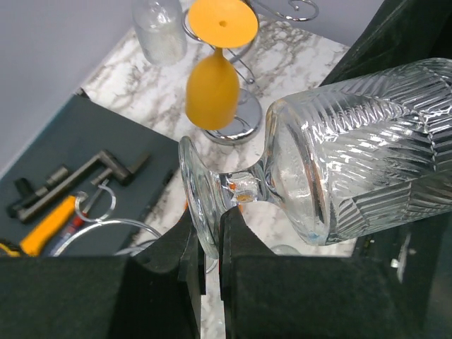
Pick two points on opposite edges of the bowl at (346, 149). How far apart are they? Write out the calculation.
Real span ~ 6.2 cm
Opposite edges: (309, 90), (348, 238)
Span in the image = sqrt((348 - 309)**2 + (238 - 90)**2) = 153 px
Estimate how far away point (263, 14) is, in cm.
76.9
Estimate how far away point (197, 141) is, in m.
0.619
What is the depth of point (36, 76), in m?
0.570
